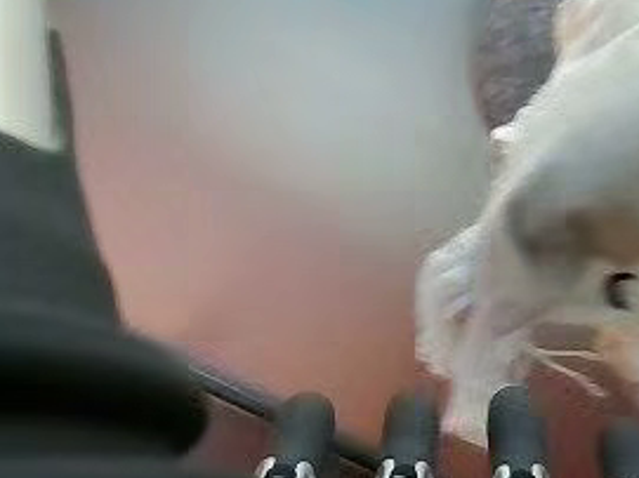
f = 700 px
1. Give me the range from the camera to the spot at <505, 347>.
approximately 20.1 cm
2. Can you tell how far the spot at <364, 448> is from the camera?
approximately 86.6 cm
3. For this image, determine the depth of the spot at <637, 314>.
approximately 19.3 cm
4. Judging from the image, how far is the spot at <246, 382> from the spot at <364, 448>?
approximately 16.9 cm
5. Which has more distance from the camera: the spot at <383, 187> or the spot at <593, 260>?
the spot at <383, 187>
